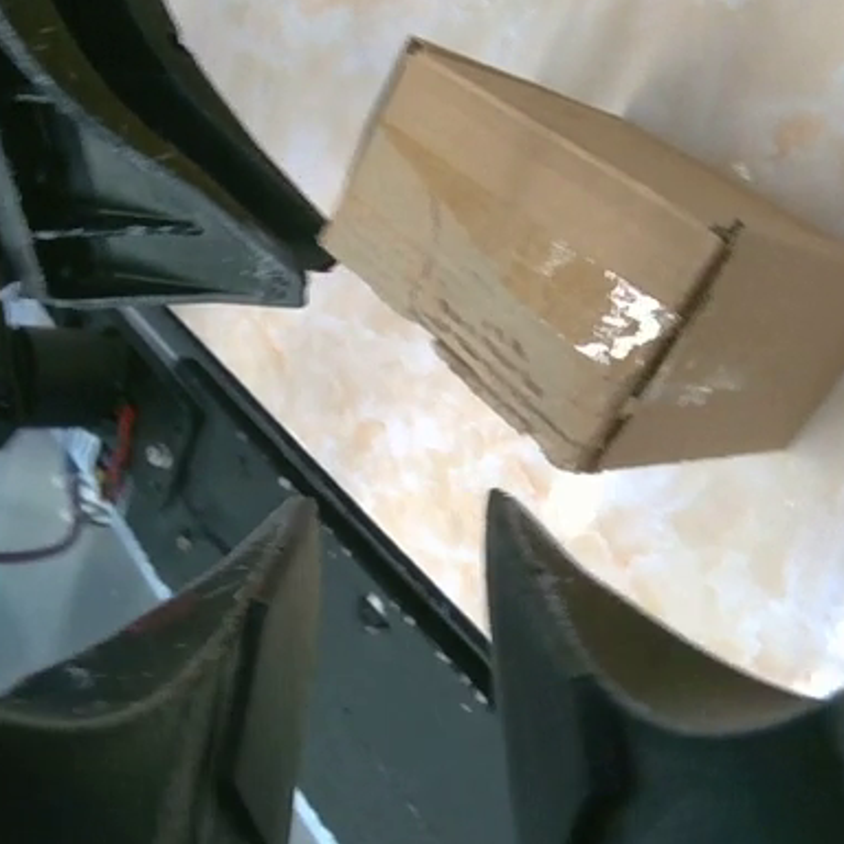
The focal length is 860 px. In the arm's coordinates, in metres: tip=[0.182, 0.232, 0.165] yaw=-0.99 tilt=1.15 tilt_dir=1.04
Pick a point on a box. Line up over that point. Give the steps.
Box: pixel (640, 311)
Going straight down, the gripper lands at: (770, 494)
Offset right in the picture ≈ 0.018 m, ignoring height (the point only appears left of the landing spot because of the viewpoint)
Offset up in the picture ≈ 0.040 m
Picture right, in the arm's axes = (cos(yaw), sin(yaw)) = (cos(-0.99), sin(-0.99)) = (0.549, -0.836)
Picture up, in the arm's axes = (-sin(yaw), cos(yaw)) = (0.836, 0.549)
Move = offset right × picture right + offset up × picture up = 0.018 × (0.549, -0.836) + 0.040 × (0.836, 0.549) = (0.043, 0.007) m
Target = tip + move = (0.182, 0.232) + (0.043, 0.007) = (0.225, 0.239) m
Length of the move = √(0.043² + 0.007²) = 0.044 m
Lined up already (within 0.02 m)? 0.044 ≥ 0.02, so no
